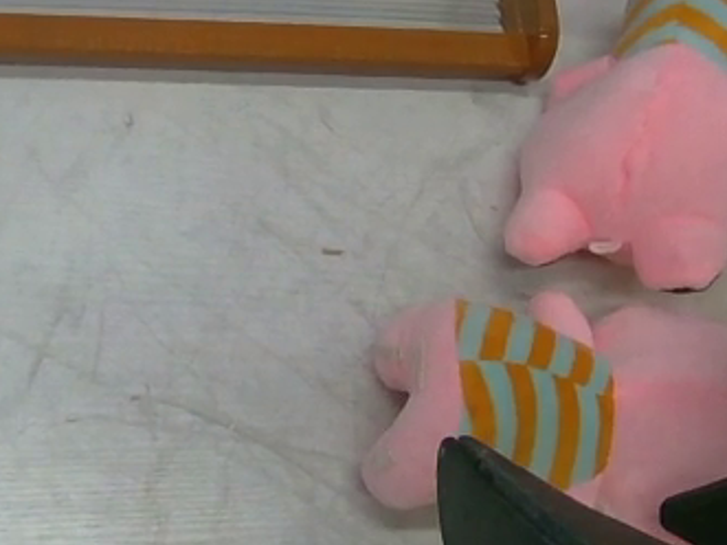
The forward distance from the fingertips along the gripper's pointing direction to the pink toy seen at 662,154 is 22.5 centimetres.
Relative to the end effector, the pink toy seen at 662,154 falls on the right.
